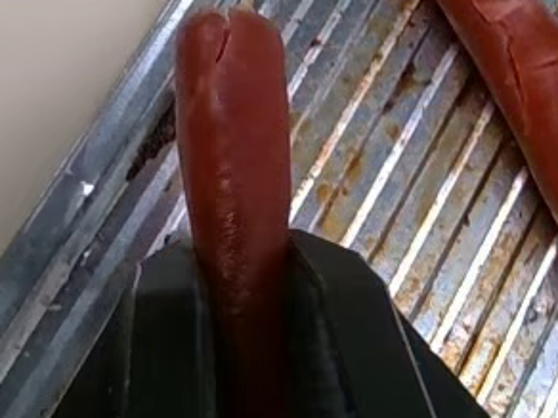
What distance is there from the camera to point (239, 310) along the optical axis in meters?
0.084

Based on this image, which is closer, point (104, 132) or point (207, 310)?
point (207, 310)

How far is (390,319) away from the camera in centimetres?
7.4

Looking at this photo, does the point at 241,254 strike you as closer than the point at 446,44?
Yes

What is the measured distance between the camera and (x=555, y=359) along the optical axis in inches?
6.36

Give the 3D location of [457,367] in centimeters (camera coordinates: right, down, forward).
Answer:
(3.6, 3.2, 16.0)

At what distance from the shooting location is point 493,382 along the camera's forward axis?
0.523ft

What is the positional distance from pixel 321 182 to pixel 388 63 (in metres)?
0.031

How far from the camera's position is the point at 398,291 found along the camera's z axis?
161mm

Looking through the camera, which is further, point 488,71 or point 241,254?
point 488,71

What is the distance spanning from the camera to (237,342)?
8.4 centimetres

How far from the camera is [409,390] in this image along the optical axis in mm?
65

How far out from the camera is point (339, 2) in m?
0.169

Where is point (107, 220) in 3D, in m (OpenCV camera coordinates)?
(-0.034, 0.002, 0.147)

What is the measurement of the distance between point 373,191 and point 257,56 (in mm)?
79

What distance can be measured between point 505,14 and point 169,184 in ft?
0.251

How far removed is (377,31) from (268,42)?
0.275 feet
